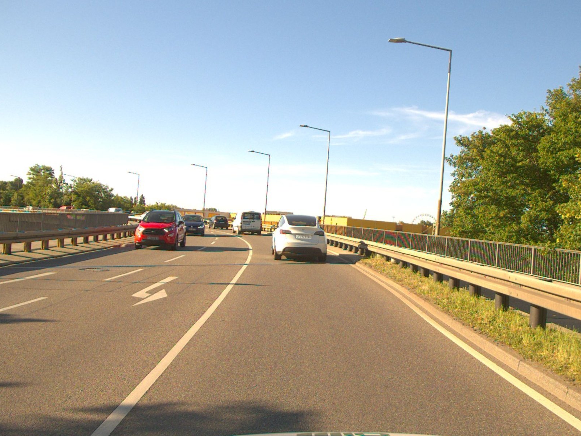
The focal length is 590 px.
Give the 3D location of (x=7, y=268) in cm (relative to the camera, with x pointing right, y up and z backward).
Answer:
(-739, -127, -1565)

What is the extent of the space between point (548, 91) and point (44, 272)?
59.4ft

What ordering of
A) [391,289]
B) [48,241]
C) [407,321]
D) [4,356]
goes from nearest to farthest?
[4,356]
[407,321]
[391,289]
[48,241]

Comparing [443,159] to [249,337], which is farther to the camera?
[443,159]

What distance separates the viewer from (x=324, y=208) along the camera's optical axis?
4897 centimetres

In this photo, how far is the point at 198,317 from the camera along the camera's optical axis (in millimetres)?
9133

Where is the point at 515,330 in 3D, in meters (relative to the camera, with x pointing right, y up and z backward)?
(2.82, -1.35, -7.24)

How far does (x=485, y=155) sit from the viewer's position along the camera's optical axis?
2115cm

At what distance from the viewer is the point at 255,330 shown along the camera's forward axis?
8.09 metres

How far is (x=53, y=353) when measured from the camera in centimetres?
657

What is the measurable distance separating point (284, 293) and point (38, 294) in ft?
15.5

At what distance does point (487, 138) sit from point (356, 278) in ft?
44.7

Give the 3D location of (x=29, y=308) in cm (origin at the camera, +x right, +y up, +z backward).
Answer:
(-416, -137, -954)

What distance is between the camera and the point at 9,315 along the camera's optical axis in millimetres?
8669

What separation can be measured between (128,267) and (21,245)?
270 inches

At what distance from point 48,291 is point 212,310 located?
3.87 m

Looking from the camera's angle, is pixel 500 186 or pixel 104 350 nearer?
pixel 104 350

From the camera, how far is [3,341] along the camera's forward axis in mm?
7167

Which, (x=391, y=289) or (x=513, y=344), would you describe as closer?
(x=513, y=344)

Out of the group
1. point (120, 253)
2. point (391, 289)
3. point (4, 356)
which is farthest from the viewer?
point (120, 253)

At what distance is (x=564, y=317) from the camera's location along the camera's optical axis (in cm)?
701

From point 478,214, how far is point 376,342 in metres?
17.3

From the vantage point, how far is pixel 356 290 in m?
12.9
